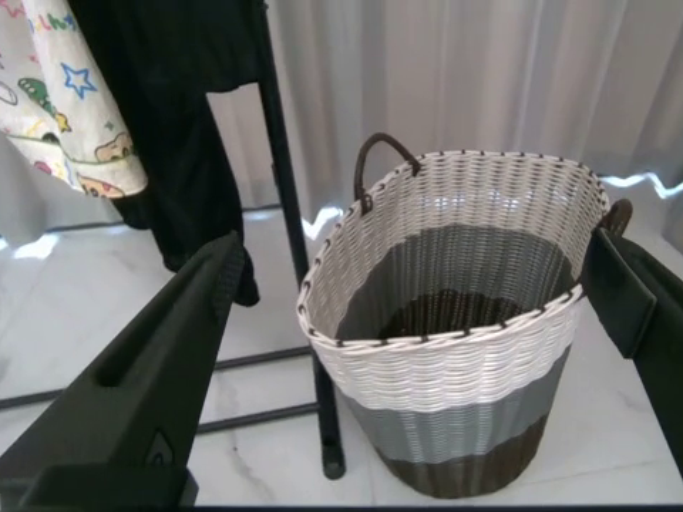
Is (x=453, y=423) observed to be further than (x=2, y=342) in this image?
No

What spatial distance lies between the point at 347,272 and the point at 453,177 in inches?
10.30

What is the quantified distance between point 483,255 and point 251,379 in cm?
54.0

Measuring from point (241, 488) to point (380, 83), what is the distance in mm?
959

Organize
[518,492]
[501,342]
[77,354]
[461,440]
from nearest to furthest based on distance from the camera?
[501,342] < [461,440] < [518,492] < [77,354]

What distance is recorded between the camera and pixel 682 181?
1358 mm

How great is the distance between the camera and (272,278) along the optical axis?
3.996 feet

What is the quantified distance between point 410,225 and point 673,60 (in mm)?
936

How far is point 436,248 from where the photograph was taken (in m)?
0.846

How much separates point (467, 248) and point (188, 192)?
51.9cm

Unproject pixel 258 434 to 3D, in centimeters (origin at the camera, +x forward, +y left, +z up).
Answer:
(88.6, 15.6, -33.8)

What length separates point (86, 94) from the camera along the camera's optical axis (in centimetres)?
43.3

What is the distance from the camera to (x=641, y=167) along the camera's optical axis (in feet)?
4.518

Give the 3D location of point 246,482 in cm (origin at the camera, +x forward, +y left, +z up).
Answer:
(82.0, 16.5, -39.8)

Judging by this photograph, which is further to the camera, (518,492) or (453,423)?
(518,492)

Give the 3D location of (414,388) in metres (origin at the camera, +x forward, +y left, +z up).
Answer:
(0.504, -0.081, -0.146)

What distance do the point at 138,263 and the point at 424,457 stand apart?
3.201 feet

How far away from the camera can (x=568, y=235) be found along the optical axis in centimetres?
75.1

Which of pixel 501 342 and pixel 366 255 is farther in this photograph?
pixel 366 255

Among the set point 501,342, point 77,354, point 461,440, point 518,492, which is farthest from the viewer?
point 77,354

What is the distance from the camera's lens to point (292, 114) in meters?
1.240

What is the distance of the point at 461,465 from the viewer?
25.26 inches

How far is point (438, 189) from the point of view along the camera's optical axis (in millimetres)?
776
